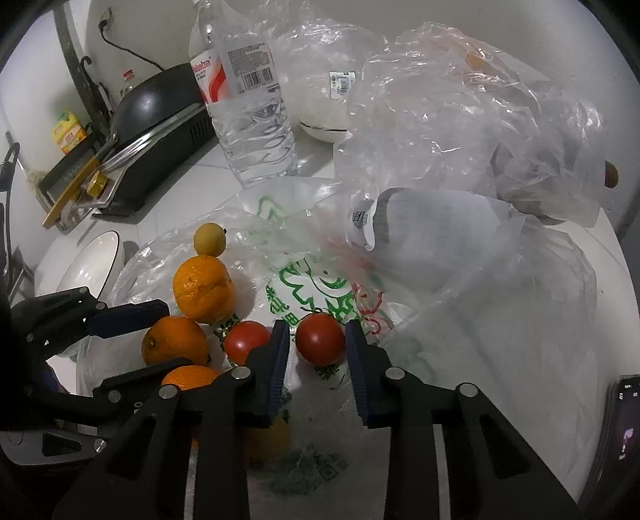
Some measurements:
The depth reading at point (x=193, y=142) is 371 mm.
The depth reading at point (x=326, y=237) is 122 mm.
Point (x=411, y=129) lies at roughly 96 mm from the camera.
